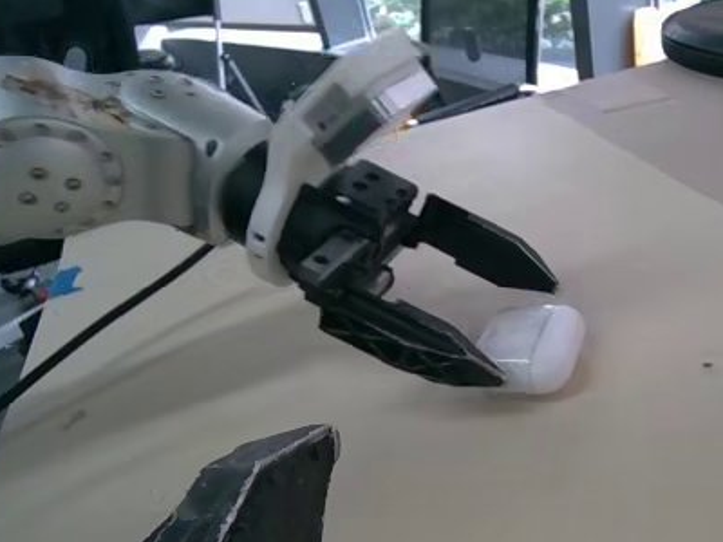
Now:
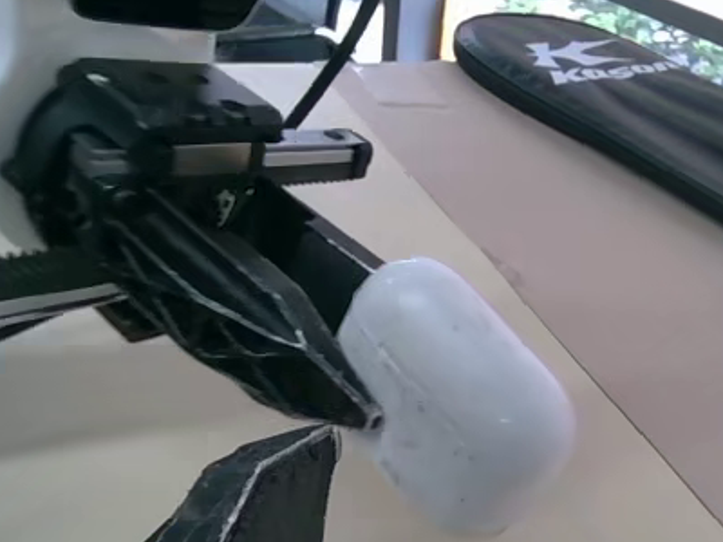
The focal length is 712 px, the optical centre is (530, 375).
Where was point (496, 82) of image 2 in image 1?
[716, 62]
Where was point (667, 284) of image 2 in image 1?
out of view
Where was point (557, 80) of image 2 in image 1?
out of view
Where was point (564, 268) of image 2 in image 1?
out of view
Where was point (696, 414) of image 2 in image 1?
out of view
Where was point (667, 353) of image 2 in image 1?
out of view
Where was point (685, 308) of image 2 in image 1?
out of view
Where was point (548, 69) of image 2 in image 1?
out of view
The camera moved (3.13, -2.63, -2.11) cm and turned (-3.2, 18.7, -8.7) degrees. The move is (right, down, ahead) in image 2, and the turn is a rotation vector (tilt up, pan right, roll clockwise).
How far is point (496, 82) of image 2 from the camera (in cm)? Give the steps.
In image 1: (716, 62)
Lens distortion: small
Without the rotation = (716, 62) rotated by (3.2, -18.7, 8.7) degrees = (529, 41)
Disparity in y = 41 - 82 = -41 px
Pixels from centre = 41 - 375 = -334 px
Depth = (focal length * move down - pixels from centre * move ahead) / disparity = (712 * (-2.63) - (-334) * (-2.11)) / (-41) = (-1872.56 - 704.74) / (-41) = -2577.3 / (-41) = 62.9 cm
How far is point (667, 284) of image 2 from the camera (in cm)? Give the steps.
In image 1: out of view, so can't triangulate
Depth ≈ 43.0 cm
